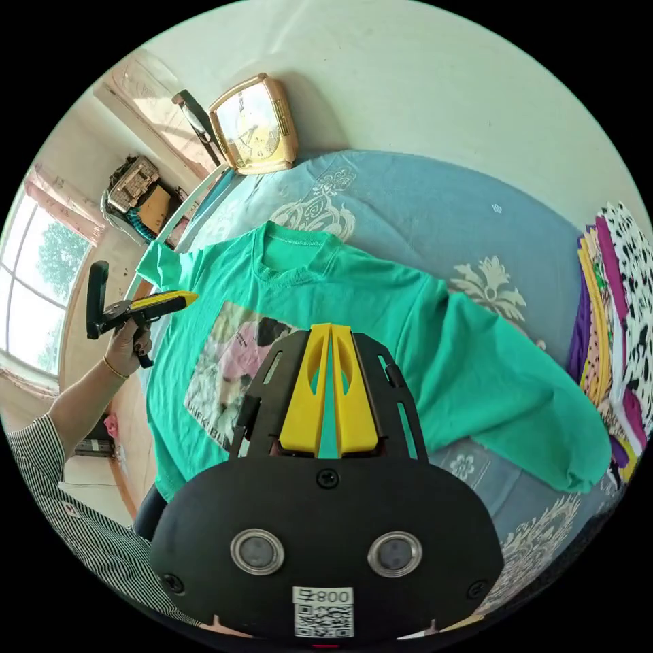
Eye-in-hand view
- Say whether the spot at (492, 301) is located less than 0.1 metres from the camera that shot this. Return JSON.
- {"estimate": false}
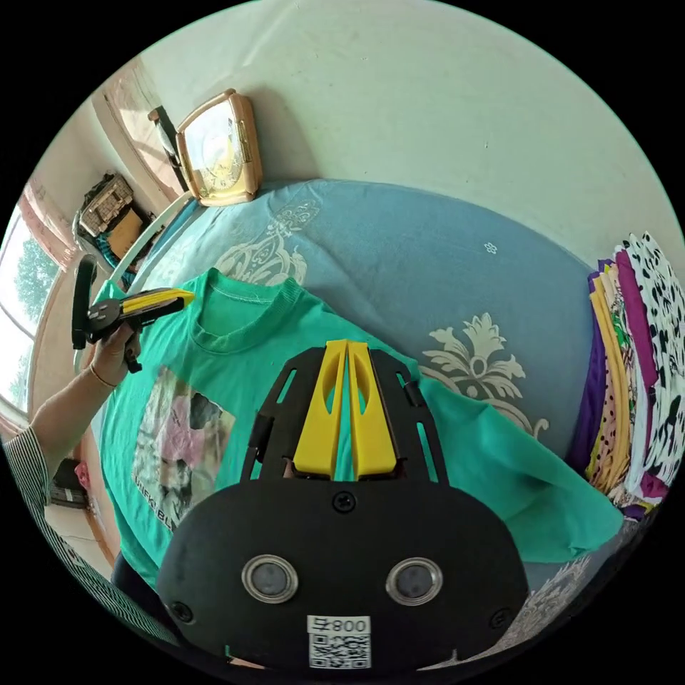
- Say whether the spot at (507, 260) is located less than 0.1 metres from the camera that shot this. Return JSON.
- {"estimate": false}
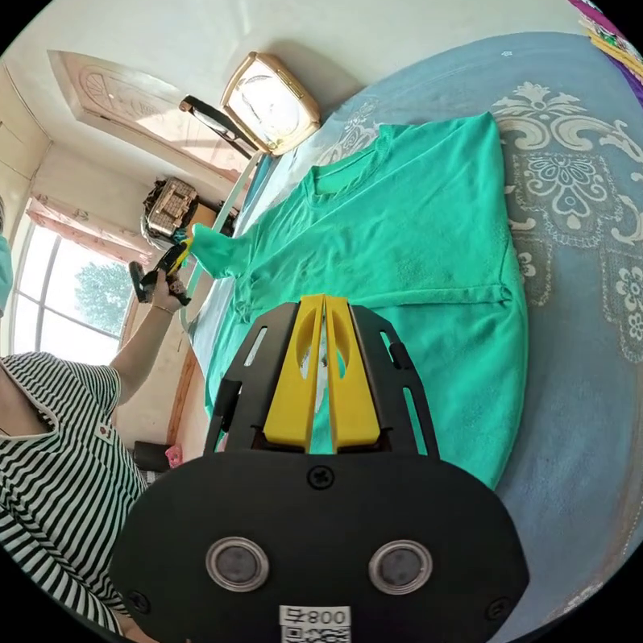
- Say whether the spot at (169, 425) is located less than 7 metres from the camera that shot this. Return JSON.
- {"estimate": true}
